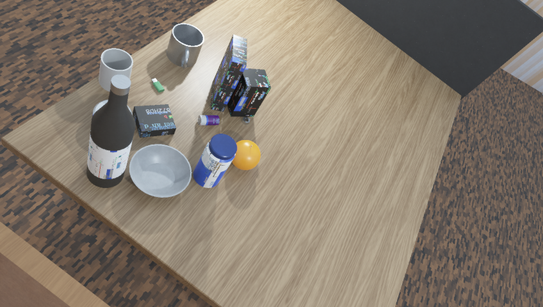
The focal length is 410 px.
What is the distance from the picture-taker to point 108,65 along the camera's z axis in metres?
1.00

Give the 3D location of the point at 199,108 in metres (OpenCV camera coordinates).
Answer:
(-0.191, -0.120, 1.079)

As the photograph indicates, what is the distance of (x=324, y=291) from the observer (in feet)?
3.08

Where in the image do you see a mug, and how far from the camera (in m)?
(116, 62), 1.007 m

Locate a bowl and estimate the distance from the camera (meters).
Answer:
(160, 171), 0.931 meters

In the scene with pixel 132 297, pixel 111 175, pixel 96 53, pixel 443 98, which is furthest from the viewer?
pixel 96 53

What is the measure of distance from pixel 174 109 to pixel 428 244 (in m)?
1.64

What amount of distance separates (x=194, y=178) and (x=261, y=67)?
478mm

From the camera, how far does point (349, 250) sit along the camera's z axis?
1.03 metres

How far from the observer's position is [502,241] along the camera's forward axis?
2.38 metres

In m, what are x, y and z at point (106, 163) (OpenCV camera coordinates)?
(-0.317, 0.019, 0.782)

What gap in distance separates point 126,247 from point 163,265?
2.487ft

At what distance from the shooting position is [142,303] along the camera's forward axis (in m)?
1.44

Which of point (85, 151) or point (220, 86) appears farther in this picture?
point (220, 86)

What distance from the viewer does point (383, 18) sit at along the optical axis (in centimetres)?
161.9

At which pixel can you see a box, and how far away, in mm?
(249, 93), 1039 mm

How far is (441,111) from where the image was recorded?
1.54m

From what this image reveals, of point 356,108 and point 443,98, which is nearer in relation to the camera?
point 356,108

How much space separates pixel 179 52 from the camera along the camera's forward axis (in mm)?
1090

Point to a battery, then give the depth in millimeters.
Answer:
(208, 120), 1040 millimeters

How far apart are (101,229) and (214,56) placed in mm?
798
